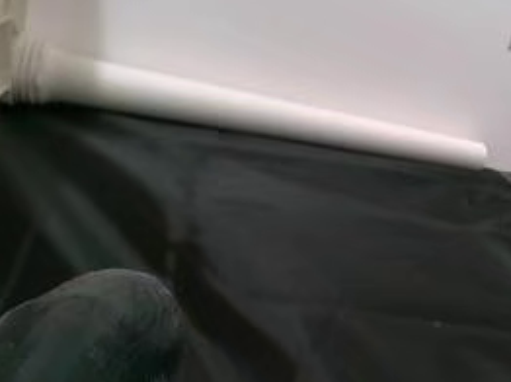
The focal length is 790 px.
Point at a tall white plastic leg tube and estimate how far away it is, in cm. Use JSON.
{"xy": [51, 73], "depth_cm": 54.6}
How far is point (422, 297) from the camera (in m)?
0.396
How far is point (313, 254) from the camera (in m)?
0.415
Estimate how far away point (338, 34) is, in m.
0.619
